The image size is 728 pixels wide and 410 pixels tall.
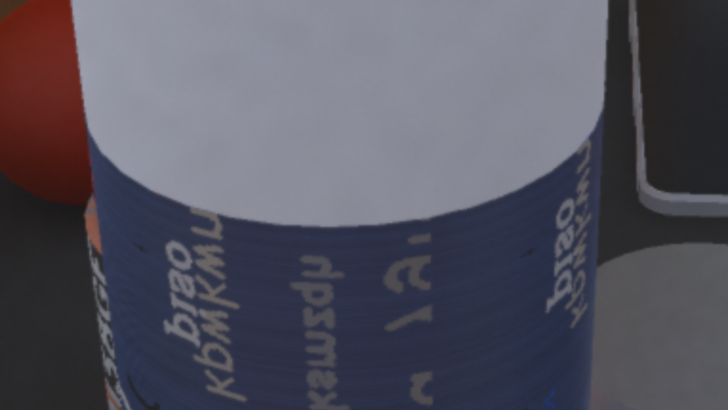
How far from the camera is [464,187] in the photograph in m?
0.273

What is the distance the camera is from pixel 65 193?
545mm

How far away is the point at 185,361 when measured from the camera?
297mm

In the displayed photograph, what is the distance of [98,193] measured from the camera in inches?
11.92
